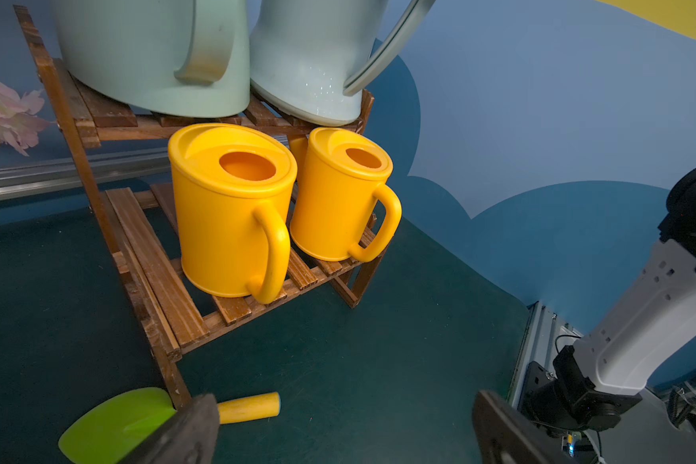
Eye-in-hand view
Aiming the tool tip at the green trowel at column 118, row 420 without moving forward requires 0.230m left and 0.187m down.
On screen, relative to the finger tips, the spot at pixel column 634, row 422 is lower.
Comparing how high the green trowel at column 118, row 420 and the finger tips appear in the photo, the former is lower.
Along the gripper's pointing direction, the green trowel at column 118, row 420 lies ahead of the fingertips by 0.098m.
